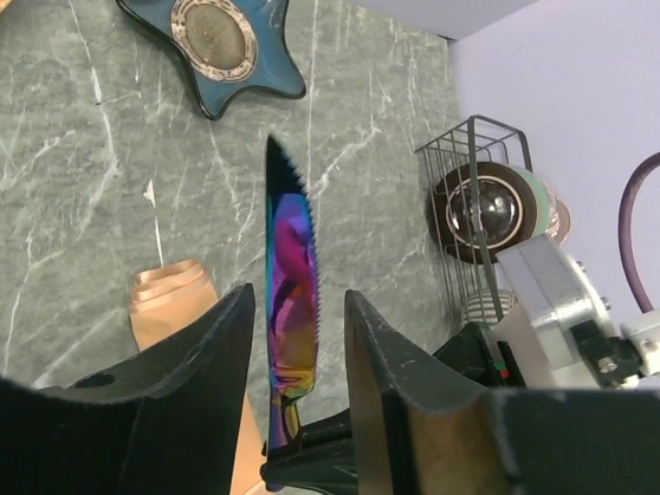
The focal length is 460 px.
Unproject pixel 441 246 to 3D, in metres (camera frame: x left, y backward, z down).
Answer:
(-0.179, -0.748, -0.002)

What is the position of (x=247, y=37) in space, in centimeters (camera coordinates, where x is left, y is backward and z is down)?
(9.5, -52.9, -24.5)

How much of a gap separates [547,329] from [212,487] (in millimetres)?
133

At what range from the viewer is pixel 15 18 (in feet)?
1.241

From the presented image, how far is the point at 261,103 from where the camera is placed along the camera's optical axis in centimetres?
54.6

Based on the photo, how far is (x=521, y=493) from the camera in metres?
0.029

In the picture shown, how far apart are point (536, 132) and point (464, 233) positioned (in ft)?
0.889

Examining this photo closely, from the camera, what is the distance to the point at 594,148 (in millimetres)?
755

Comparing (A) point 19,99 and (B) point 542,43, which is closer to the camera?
(A) point 19,99

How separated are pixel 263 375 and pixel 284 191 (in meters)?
0.400

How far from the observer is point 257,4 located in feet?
1.734

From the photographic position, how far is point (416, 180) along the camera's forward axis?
73.6 centimetres

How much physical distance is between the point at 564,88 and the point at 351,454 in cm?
76.1

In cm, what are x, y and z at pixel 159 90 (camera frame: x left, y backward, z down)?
(17.3, -45.9, -15.9)

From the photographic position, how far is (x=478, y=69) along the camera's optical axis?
87.2cm

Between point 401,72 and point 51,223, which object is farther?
point 401,72

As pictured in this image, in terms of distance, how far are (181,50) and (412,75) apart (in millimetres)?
431

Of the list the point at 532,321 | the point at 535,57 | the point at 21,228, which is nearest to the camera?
the point at 532,321

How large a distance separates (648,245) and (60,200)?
2.609ft

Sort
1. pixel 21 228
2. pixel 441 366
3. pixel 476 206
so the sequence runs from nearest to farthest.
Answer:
pixel 441 366, pixel 21 228, pixel 476 206

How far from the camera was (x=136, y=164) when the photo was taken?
434 mm

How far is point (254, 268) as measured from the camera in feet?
1.676

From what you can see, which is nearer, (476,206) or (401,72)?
(476,206)
